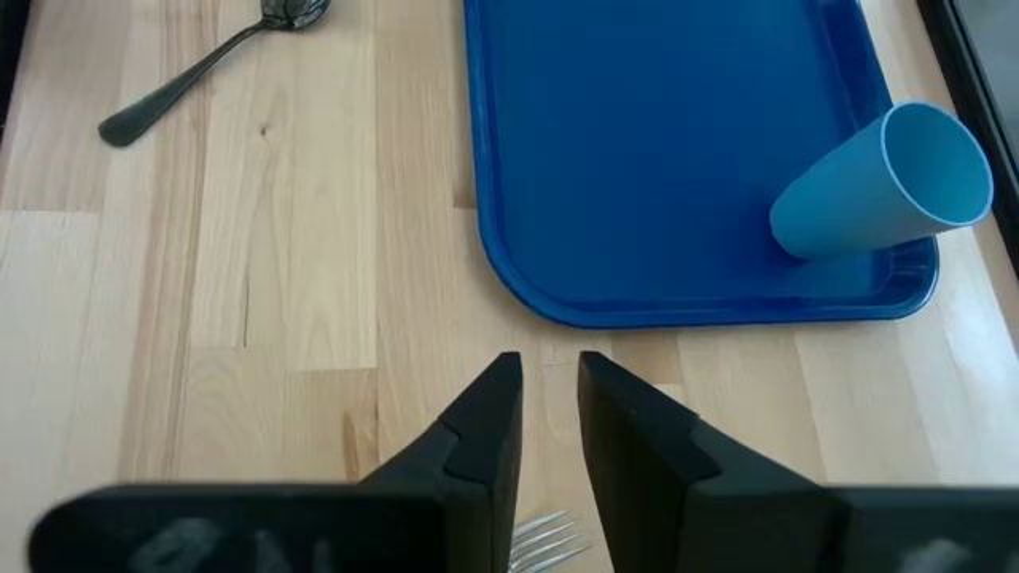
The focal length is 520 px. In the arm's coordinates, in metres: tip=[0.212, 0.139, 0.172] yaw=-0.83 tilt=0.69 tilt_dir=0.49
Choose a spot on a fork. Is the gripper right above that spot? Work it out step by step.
Fork: pixel (543, 540)
Going straight down, the gripper lands at: (458, 422)
Offset right in the image ≈ 0.050 m
Offset up in the image ≈ -0.063 m
Image right, in the arm's axes = (cos(yaw), sin(yaw)) = (cos(-0.83), sin(-0.83)) = (0.675, -0.738)
Image up, in the arm's axes = (-sin(yaw), cos(yaw)) = (0.738, 0.675)
Move = offset right × image right + offset up × image up = 0.050 × (0.675, -0.738) + (-0.063) × (0.738, 0.675) = (-0.013, -0.079) m
New position = tip + move = (0.212, 0.139) + (-0.013, -0.079) = (0.199, 0.060) m
Length of the move = √((-0.013)² + (-0.079)²) = 0.080 m
Lined up (within 0.02 m)? 0.080 ≥ 0.02, so no
